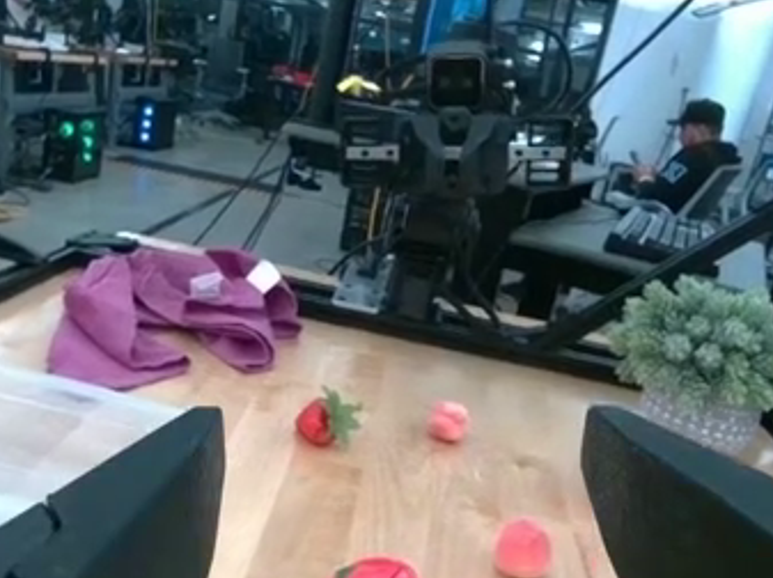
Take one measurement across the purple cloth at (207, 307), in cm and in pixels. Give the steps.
True size ~ 21.5 cm
Edge pixels: (57, 329), (293, 296)
Apparent size = sqrt((293 - 57)**2 + (329 - 296)**2) = 238 px
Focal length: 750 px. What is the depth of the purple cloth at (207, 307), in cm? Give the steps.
Distance from the camera = focal length * true size / apparent size = 750 * 21.5 / 238 = 67.8 cm
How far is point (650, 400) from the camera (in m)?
0.628
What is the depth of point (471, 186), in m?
0.580
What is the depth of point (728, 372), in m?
0.574
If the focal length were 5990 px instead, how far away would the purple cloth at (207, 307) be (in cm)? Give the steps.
Distance from the camera = focal length * true size / apparent size = 5990 * 21.5 / 238 = 541.1 cm
